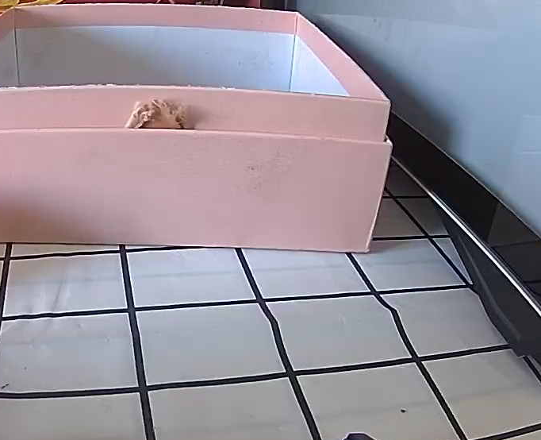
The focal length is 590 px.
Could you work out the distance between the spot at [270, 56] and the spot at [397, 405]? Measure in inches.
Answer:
10.9 in
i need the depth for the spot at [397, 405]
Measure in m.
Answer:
0.178 m
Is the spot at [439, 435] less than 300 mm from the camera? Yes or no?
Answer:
Yes
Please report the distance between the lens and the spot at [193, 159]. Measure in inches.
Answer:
8.7 in
